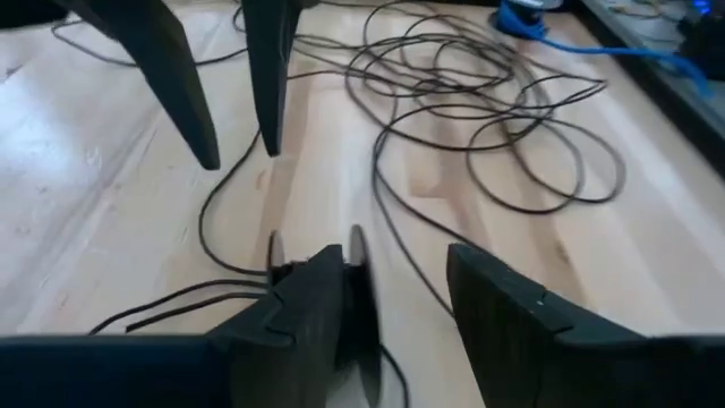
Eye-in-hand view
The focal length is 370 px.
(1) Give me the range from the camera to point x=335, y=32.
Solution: 37 centimetres
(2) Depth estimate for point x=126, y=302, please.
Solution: 17 centimetres
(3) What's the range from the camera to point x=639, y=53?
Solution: 33 centimetres
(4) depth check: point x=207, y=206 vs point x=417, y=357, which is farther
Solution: point x=207, y=206
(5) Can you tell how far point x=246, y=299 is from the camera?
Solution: 18 centimetres
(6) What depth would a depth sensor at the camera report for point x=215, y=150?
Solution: 14 centimetres
